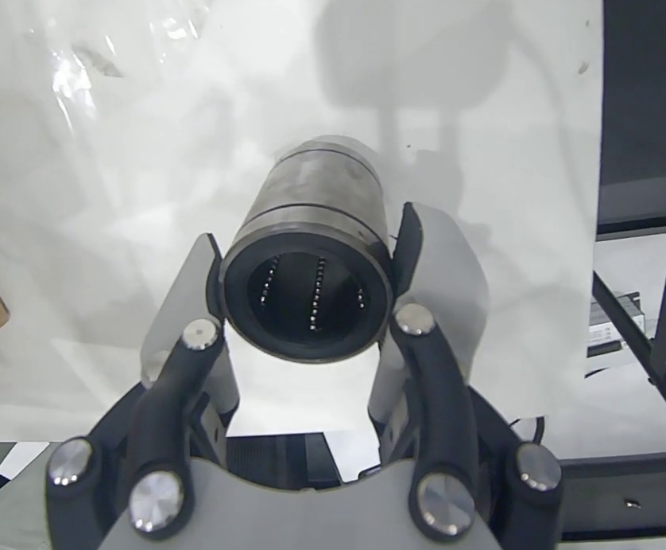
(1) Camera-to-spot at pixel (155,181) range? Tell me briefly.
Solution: 186mm from the camera.
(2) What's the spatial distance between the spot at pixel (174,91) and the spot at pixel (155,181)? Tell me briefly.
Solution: Close to 48mm.
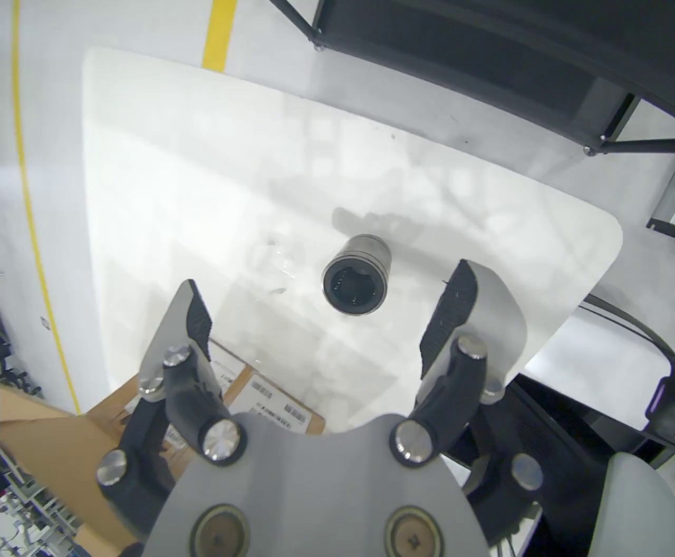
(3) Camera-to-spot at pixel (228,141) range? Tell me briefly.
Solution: 263mm from the camera.
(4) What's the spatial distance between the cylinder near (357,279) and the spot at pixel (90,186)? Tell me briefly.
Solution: Close to 425mm.
